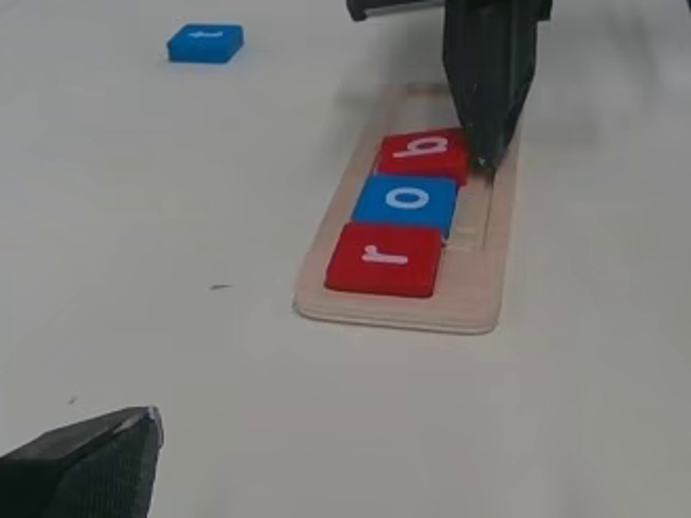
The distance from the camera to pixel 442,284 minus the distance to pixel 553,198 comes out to -5 cm.
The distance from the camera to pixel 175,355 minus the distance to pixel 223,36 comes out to -19 cm.
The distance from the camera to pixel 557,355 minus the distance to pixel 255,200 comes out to -9 cm.
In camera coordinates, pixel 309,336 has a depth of 25 cm.
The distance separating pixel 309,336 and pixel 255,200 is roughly 9 cm.
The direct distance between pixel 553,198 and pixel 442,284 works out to 7 cm.
